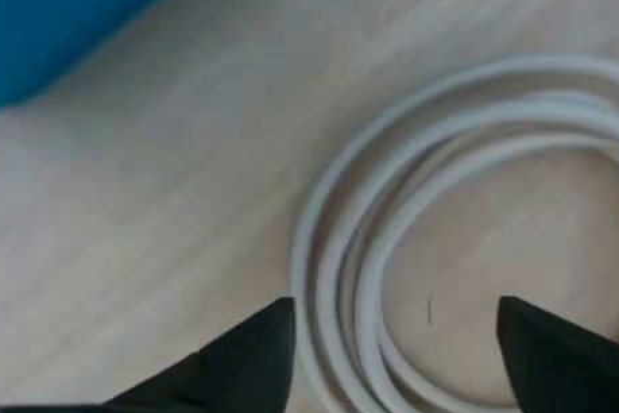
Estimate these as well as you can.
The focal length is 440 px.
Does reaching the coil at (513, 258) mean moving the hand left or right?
right

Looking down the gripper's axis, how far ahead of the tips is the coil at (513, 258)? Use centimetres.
4.3

